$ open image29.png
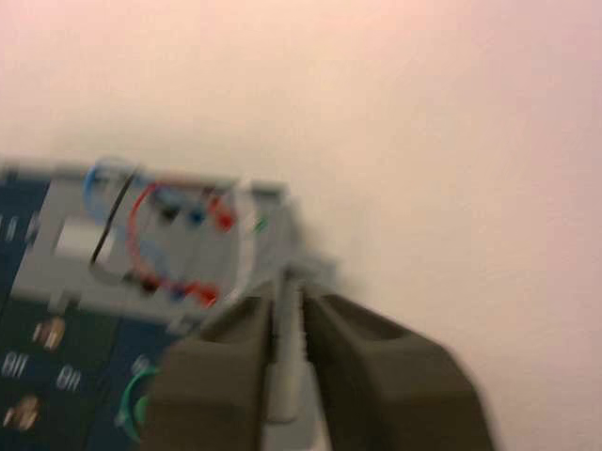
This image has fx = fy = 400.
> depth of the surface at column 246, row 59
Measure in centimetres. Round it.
47 cm
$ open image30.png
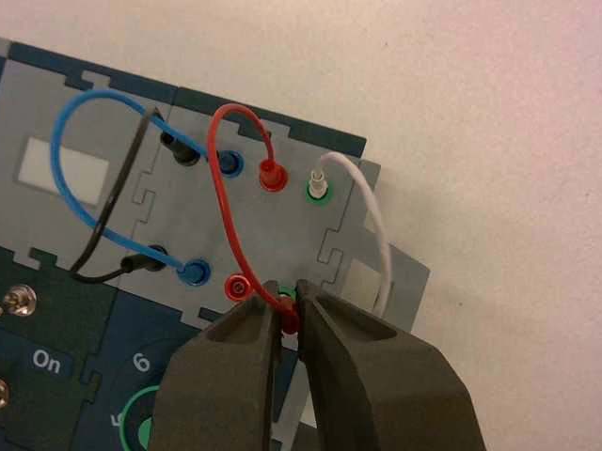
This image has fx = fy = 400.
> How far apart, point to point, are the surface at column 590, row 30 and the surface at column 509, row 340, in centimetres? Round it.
21 cm
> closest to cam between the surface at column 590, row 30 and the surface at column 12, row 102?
the surface at column 12, row 102
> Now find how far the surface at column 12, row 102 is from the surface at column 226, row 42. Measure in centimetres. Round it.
15 cm
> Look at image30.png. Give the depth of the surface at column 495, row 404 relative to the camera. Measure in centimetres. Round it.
28 cm
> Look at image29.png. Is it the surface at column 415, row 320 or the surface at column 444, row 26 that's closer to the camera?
the surface at column 415, row 320
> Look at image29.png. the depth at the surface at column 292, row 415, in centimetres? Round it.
25 cm
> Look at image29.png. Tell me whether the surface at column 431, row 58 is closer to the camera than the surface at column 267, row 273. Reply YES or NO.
NO
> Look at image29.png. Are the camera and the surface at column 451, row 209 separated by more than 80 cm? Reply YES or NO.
NO
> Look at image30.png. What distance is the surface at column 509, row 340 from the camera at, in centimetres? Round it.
28 cm
